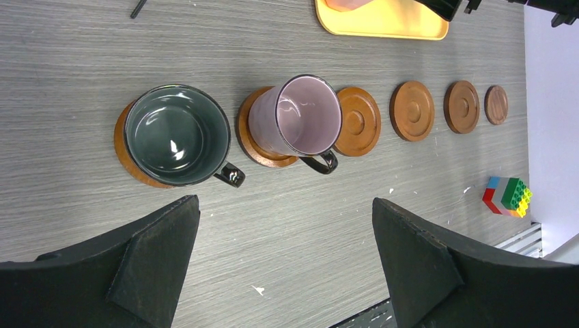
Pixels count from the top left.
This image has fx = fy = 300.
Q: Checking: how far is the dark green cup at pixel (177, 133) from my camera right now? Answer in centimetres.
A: roughly 33.3 centimeters
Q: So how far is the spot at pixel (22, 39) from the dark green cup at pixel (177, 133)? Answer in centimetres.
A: roughly 16.2 centimeters
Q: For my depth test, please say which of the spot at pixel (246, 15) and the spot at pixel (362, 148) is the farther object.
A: the spot at pixel (362, 148)
